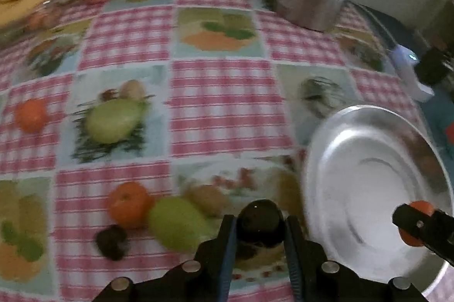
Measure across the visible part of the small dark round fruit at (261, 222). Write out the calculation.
Real size ≈ 2.5 cm
Edges: (261, 199), (261, 247)
Apparent size = 247 - 199 = 48 px
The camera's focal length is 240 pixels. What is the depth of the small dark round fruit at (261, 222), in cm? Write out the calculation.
Depth = focal length × real size / apparent size = 240 × 2.5 / 48 = 12.5 cm
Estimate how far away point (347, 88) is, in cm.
29.8
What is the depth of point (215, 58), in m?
0.260
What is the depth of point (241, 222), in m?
0.116
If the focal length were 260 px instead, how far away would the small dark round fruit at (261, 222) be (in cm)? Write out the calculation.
Depth = focal length × real size / apparent size = 260 × 2.5 / 48 = 13.5 cm
